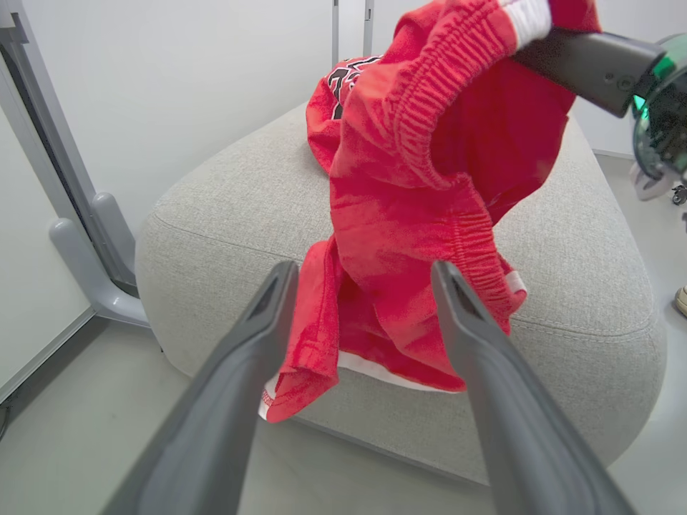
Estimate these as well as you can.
sensor-to-seat at column 240, row 207 distance (inches): 14
viewer distance to the point at column 364, row 24 (inches): 51
nearer the camera, the point at column 155, row 106 or the point at column 456, row 491: point at column 456, row 491
which farther the point at column 252, row 283 vs the point at column 558, row 283: point at column 252, row 283
the point at column 364, row 182-the point at column 117, row 86 closer to camera: point at column 364, row 182
